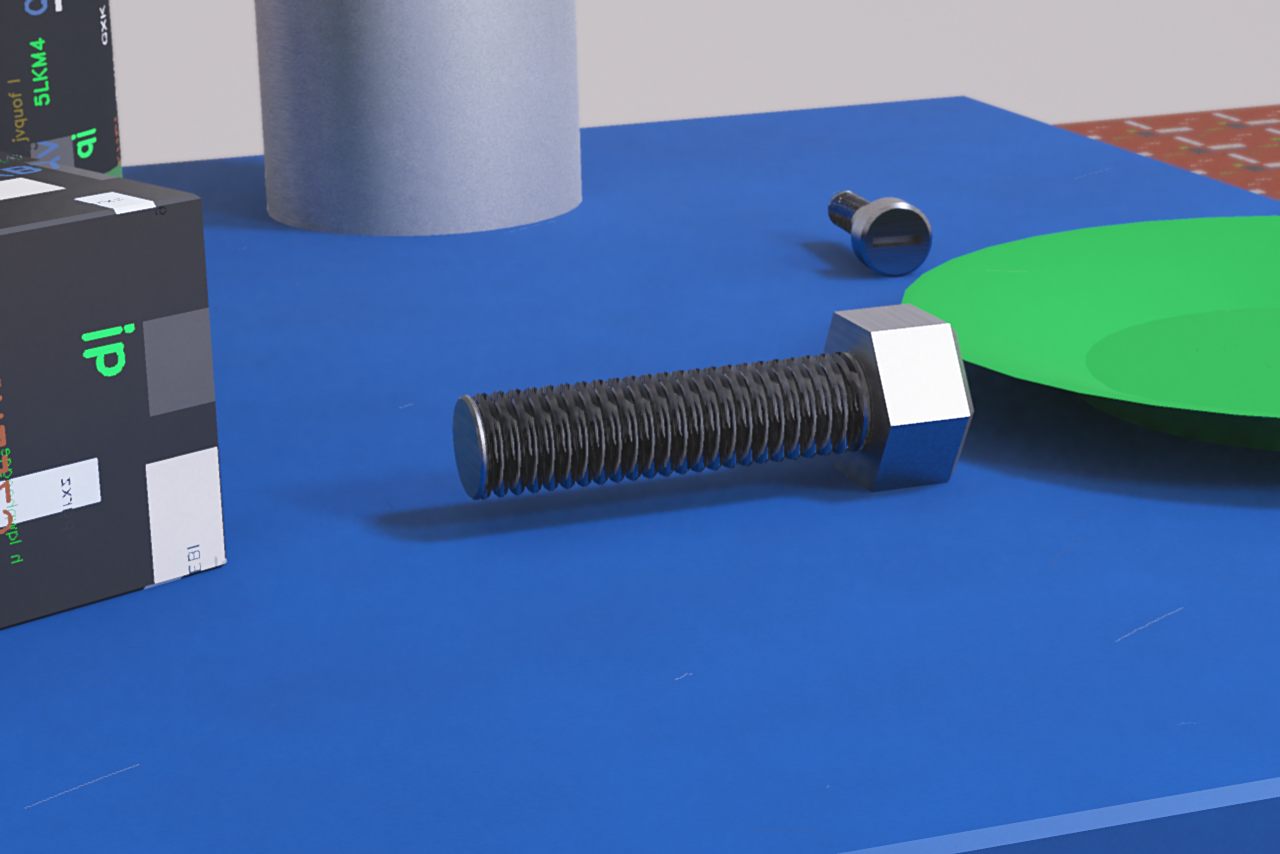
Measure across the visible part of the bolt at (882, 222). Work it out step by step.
Physical size ≈ 1.8 cm
Endpoints: (858, 258), (898, 199)
Apparent size = √((898 - 858)² + (258 - 199)²) = 71 px
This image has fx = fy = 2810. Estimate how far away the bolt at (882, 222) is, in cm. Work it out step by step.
Depth = focal length × physical size / apparent size = 2810 × 1.8 / 71 = 71.2 cm
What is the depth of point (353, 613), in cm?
47.4
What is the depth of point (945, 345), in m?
0.527
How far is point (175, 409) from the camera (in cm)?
48.5
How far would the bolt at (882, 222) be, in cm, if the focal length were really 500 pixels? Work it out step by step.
Depth = focal length × physical size / apparent size = 500 × 1.8 / 71 = 12.7 cm
